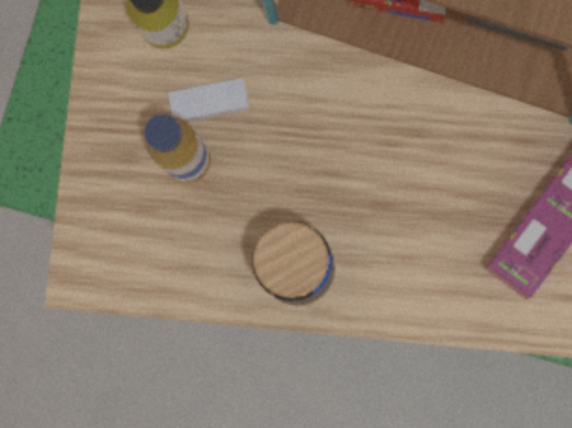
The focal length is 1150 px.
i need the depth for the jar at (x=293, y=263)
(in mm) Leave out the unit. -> 949
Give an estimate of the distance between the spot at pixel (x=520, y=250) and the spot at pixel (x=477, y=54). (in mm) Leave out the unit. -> 188
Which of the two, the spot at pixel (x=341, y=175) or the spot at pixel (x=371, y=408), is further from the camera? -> spot at pixel (x=371, y=408)
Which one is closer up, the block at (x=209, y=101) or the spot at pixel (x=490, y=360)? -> block at (x=209, y=101)
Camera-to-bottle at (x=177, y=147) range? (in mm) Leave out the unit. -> 958
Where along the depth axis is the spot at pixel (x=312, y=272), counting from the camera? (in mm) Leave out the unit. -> 947
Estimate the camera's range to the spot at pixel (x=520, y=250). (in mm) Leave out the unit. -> 1010
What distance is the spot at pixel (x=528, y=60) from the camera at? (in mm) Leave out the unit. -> 1057
